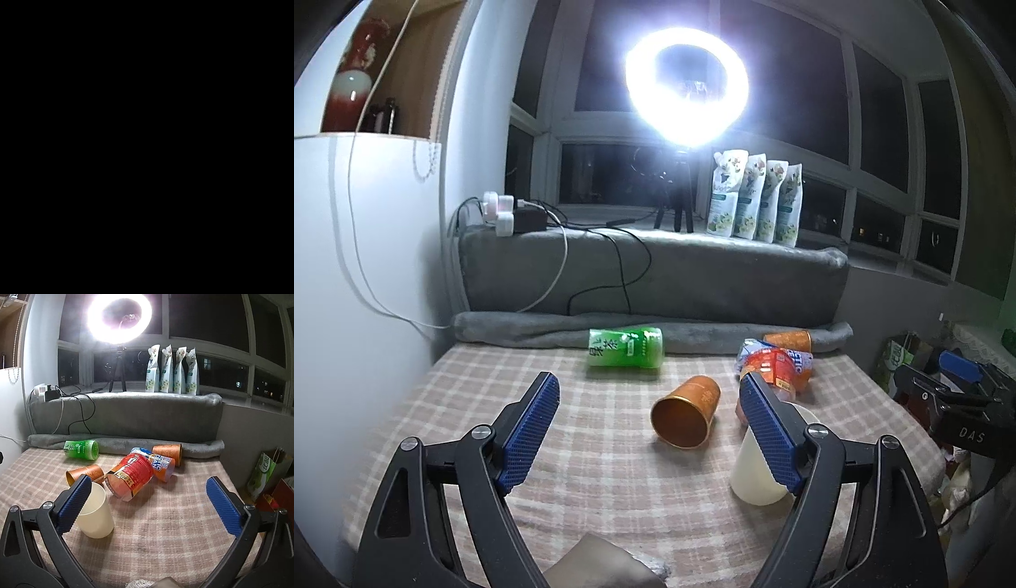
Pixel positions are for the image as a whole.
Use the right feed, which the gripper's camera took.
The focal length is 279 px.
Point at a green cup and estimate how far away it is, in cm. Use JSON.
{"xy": [626, 348], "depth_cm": 41.3}
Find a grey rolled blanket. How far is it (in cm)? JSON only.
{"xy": [701, 335], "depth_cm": 48.5}
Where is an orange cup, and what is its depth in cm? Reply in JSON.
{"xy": [686, 419], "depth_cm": 32.9}
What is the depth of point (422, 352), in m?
0.387
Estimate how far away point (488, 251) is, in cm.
45.0
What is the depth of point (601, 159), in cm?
111.0
